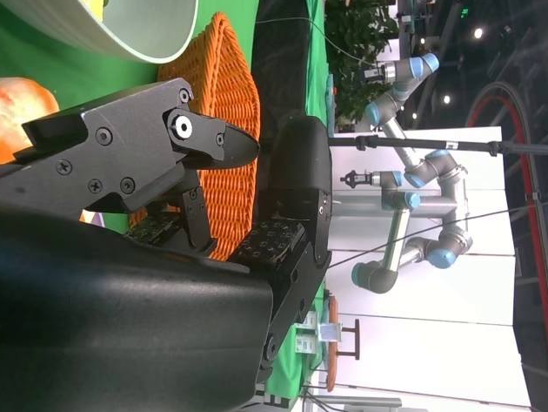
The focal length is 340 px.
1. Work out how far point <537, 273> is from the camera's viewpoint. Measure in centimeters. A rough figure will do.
Roughly 350 centimeters.
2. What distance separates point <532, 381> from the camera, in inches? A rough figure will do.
Estimated at 126 inches.
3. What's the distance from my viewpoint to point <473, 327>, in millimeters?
1711 millimeters, roughly.
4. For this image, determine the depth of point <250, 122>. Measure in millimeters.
513 millimeters or so.
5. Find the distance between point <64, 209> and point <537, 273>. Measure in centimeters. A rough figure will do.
approx 449 centimeters
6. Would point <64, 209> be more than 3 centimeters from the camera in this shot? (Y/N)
Y
